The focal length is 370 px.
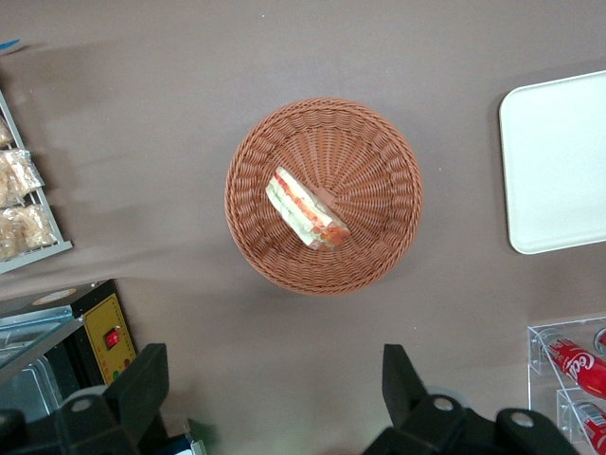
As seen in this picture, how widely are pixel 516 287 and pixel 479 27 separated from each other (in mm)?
419

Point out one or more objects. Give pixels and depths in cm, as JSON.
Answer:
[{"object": "basket", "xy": [380, 142], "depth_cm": 54.7}, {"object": "tray", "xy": [555, 160], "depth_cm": 57.5}]

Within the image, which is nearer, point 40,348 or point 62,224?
point 40,348

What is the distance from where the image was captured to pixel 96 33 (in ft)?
1.80

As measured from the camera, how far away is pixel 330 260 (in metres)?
0.61

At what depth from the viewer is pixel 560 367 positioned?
0.59 meters

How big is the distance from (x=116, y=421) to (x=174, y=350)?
60.1cm

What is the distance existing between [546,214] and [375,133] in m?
0.32

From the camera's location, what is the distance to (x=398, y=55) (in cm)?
54.9

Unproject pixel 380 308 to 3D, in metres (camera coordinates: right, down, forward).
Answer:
(0.129, 0.131, 0.635)

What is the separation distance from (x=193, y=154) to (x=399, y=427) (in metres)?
0.56

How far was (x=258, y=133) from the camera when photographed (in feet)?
1.73

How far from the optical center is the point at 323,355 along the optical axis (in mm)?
656

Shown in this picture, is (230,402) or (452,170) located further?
(230,402)

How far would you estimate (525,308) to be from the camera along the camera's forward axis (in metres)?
0.63

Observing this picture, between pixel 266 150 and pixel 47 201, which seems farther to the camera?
pixel 47 201

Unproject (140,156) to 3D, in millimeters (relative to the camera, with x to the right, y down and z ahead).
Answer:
(-265, -121, 587)

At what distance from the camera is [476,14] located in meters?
0.54
